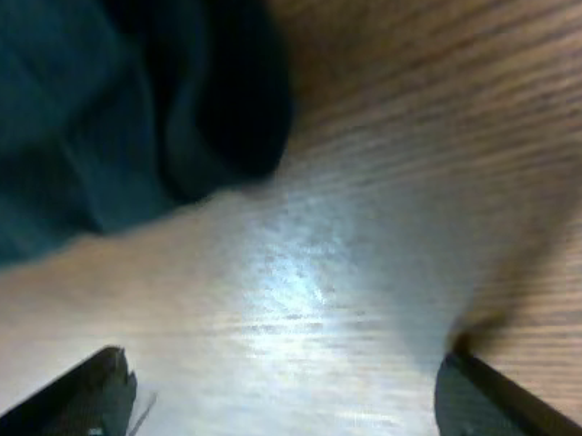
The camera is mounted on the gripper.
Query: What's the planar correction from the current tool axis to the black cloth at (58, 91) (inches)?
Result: It's 1.8 inches to the left and 2.0 inches up in the gripper's frame.
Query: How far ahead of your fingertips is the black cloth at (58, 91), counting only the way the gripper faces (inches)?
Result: 0.9 inches ahead.
